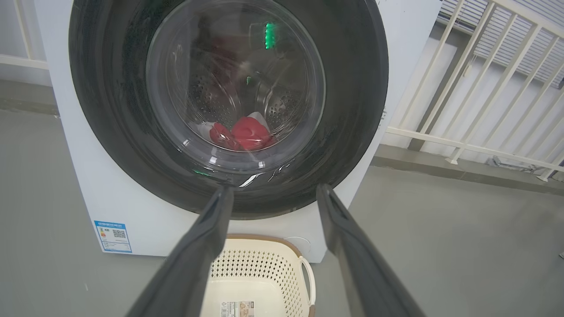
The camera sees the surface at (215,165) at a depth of 42.9 cm.
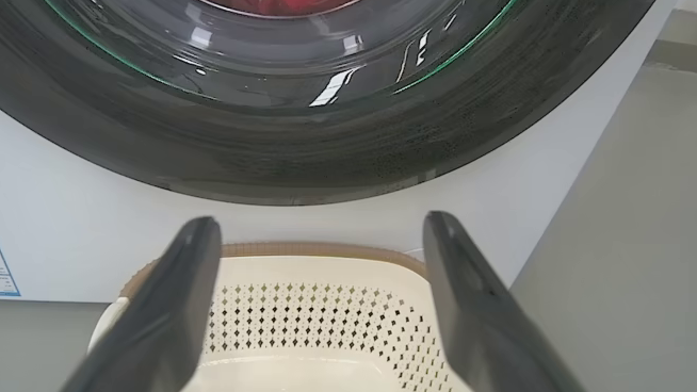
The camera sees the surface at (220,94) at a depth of 33.9 cm.
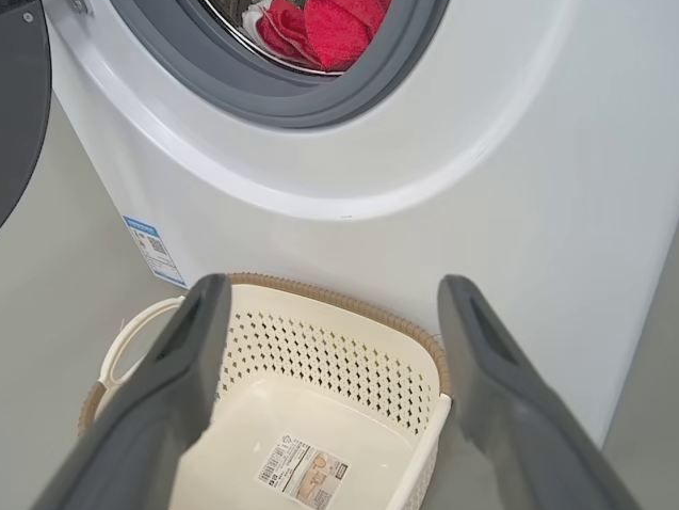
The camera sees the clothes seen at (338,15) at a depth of 40.0 cm.
